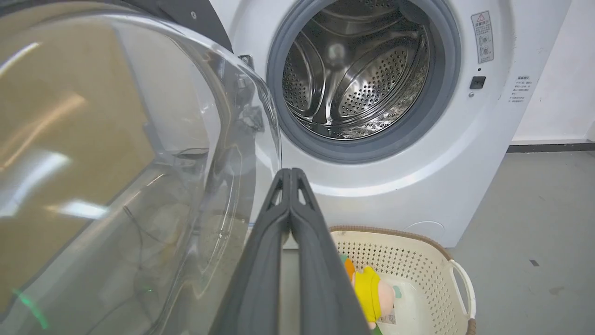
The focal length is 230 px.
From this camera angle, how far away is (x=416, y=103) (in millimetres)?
447

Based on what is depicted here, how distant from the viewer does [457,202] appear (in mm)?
522

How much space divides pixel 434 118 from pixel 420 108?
0.106ft

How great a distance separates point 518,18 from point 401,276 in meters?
0.575

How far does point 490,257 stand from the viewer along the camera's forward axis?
2.033 feet

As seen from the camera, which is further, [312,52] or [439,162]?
[312,52]

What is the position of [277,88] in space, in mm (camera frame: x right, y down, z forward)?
(-32, -134, 422)

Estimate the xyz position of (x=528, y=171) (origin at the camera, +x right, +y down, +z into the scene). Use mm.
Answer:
(977, 42, 906)

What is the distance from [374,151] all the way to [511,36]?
0.941 ft

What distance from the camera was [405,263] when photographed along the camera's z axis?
1.840 feet

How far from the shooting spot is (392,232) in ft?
1.754

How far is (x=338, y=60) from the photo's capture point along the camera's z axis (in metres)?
0.732

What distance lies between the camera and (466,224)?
56.5 cm

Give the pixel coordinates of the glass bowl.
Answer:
(139, 163)

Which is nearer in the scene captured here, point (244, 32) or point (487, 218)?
point (244, 32)

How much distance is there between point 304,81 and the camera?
76.2 cm

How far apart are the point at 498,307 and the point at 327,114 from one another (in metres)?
0.716

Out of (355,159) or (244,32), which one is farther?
(355,159)
